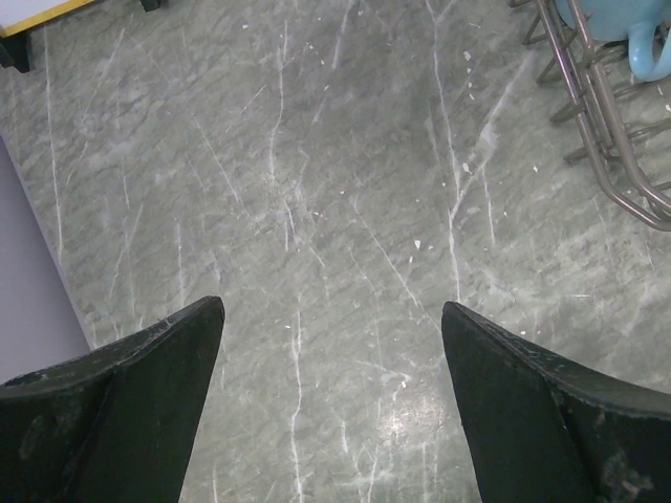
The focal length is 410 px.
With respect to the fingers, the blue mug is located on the right.
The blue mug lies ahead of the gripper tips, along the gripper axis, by 20 centimetres.
